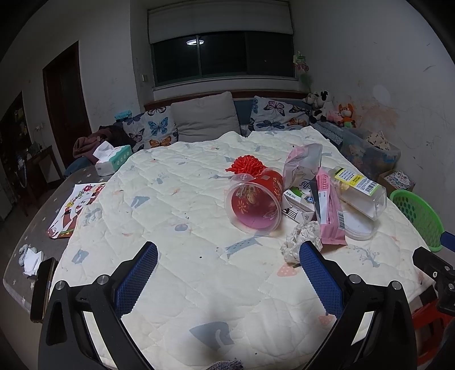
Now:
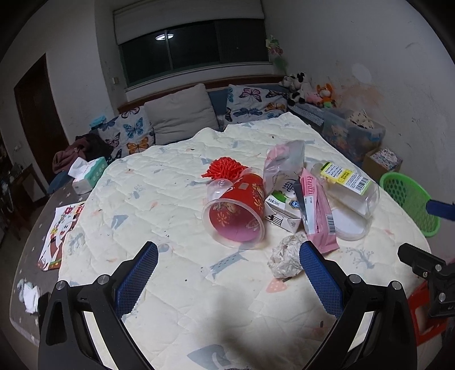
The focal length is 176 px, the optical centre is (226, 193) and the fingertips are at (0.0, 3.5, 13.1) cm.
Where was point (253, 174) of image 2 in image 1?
[274, 171]
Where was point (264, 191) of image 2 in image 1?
[282, 186]
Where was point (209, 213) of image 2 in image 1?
[231, 198]
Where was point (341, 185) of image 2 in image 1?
[352, 187]
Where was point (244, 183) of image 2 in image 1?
[266, 175]
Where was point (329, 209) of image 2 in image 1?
[340, 207]
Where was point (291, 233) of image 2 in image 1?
[305, 222]
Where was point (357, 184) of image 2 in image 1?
[366, 186]
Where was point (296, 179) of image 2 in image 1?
[312, 178]
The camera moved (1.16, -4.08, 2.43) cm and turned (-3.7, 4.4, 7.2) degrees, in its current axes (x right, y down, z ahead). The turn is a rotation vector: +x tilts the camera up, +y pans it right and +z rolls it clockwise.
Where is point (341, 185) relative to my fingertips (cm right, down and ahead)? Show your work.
In image 1: (352, 187)
Lens distortion: too large to triangulate
Depth ≈ 24.3 cm
Right of the camera ≈ 18.7 cm
Down from the camera ≈ -1.3 cm
From the fingertips = (right, down, depth) - fingertips = (18.7, -1.3, 24.3) - (0.0, 3.5, 13.1) = (18.7, -4.8, 11.2) cm
Would the fingertips close on that exact spot? no
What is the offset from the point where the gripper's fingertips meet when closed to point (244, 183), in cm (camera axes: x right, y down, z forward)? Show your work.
In image 1: (266, 175)
Lens distortion: small
Corrected for the turn = (266, 175) rotated by (3.7, -4.4, -7.2) degrees = (249, 160)
Parallax in y = 160 - 183 = -23 px
Pixels from centre = 160 - 193 = -33 px
Depth = (focal length × move down - pixels from centre × move ahead) / parallax = (176 × (-4.08) - (-33) × 2.43) / (-23) = (-718.08 - (-80.19)) / (-23) = -637.89 / (-23) = 27.7 cm
Right of the camera = (x - centre x) × depth / focal length = (244 - 226) × 27.7 / 176 = 2.8 cm
Down from the camera = (y - centre y) × depth / focal length = (183 - 193) × 27.7 / 176 = -1.6 cm
From the fingertips = (right, down, depth) - fingertips = (2.8, -1.6, 27.7) - (0.0, 3.5, 13.1) = (2.8, -5.1, 14.6) cm
Would the fingertips close on that exact spot? no
